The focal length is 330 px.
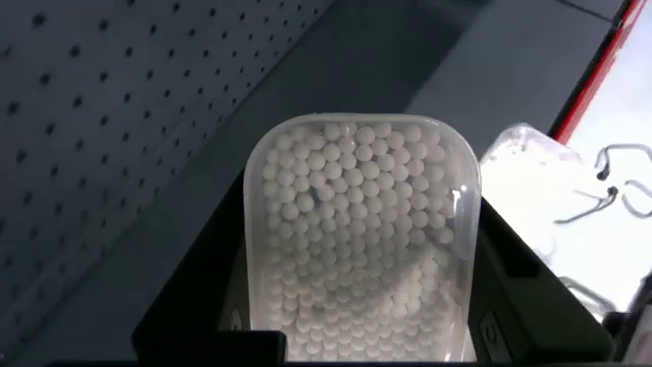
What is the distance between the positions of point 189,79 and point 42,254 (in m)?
0.196

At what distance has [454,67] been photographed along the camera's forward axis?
1.228 ft

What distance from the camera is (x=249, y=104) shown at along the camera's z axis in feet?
1.248

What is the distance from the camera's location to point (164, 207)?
1.136 feet

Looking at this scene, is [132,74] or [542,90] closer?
[132,74]

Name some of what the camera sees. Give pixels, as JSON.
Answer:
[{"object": "tub", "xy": [362, 225]}]

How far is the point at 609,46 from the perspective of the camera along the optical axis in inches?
14.37

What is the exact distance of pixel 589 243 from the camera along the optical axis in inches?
12.05

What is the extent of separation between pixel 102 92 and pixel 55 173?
73 mm

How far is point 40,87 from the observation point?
8.41 inches

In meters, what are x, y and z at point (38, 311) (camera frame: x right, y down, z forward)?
(-0.267, 0.113, 0.309)

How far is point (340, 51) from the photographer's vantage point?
0.398 metres

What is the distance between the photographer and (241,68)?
1.158 ft

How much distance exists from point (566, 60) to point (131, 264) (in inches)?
20.07

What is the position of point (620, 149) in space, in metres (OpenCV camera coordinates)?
(0.304, -0.042, 0.334)

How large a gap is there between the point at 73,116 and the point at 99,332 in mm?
202
